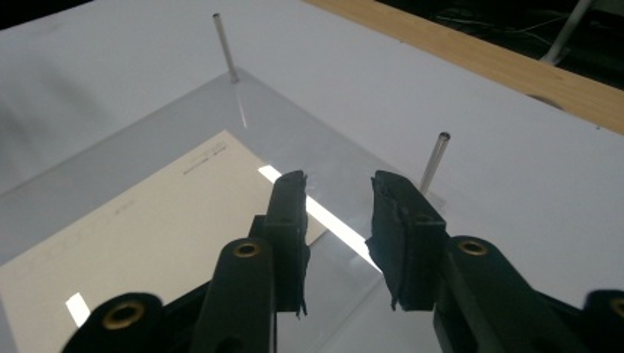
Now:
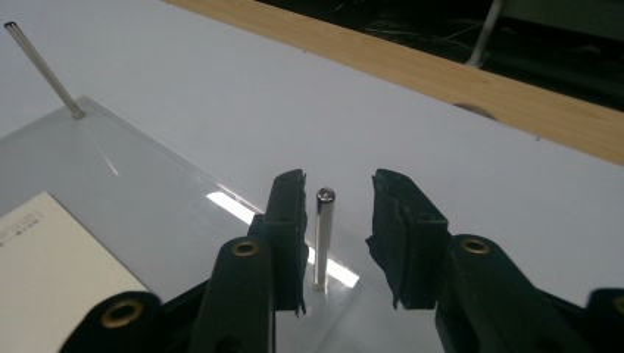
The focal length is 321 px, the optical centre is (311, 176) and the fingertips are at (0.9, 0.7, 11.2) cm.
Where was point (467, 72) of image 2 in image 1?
[542, 68]
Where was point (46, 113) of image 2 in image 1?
[215, 77]
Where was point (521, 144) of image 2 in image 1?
[582, 133]
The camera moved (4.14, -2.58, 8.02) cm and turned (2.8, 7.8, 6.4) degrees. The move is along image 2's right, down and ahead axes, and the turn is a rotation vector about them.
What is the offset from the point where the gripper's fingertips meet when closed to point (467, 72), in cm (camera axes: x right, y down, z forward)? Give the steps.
In image 1: (542, 68)
Lens distortion: small
Corrected for the turn = (542, 68) rotated by (-2.8, -7.8, -6.4) degrees = (467, 73)
Parallax in y = 73 - 72 = 1 px, too small to triangulate
Depth: about 30.9 cm
Right of the camera = (x - centre x) * depth / focal length = (467 - 311) * 30.9 / 321 = 15.0 cm
Down from the camera = (y - centre y) * depth / focal length = (72 - 176) * 30.9 / 321 = -10.0 cm
From the fingertips = (right, down, depth) - fingertips = (15.0, -10.0, 30.9) - (0.9, 0.7, 11.2) = (14.1, -10.7, 19.7) cm
If I closed now, would that point be between the fingertips? no
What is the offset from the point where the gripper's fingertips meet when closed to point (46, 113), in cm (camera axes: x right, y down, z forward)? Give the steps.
In image 1: (215, 77)
Lens distortion: small
Corrected for the turn = (215, 77) rotated by (-2.8, -7.8, -6.4) degrees = (157, 103)
Parallax in x = 157 - 46 = 111 px
Pixels from centre = 157 - 311 = -154 px
Depth = (focal length * move right - pixels from centre * move ahead) / parallax = (321 * 4.14 - (-154) * 8.02) / 111 = (1328.94 - (-1235.08)) / 111 = 2564.02 / 111 = 23.1 cm
Right of the camera: about -19.3 cm
Down from the camera: about -4.6 cm
From the fingertips = (right, down, depth) - fingertips = (-19.3, -4.6, 23.1) - (0.9, 0.7, 11.2) = (-20.2, -5.3, 11.9) cm
If I closed now, would that point be between the fingertips? no
